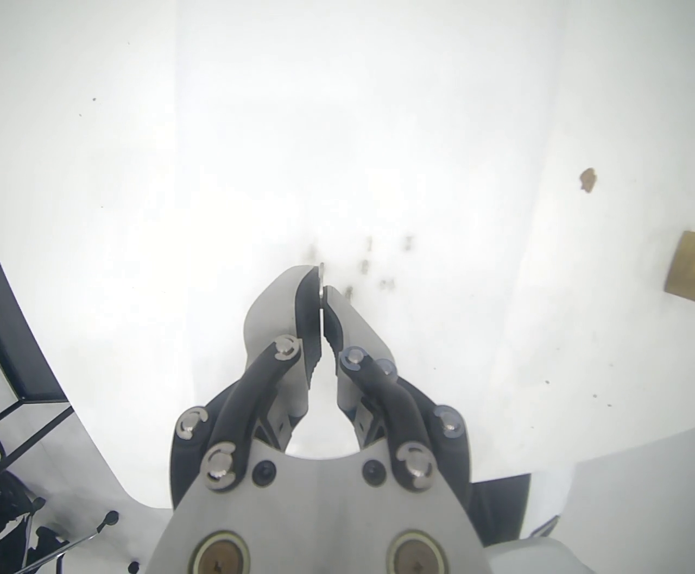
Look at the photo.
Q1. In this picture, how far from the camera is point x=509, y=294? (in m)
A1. roughly 0.171 m

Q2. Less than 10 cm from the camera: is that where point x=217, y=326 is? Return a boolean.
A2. false

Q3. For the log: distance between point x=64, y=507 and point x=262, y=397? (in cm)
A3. roughly 215.6 cm

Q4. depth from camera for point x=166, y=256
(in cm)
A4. roughly 16.8 cm

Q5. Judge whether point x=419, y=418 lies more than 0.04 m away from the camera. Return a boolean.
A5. true

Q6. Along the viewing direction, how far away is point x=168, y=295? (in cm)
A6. roughly 17.7 cm

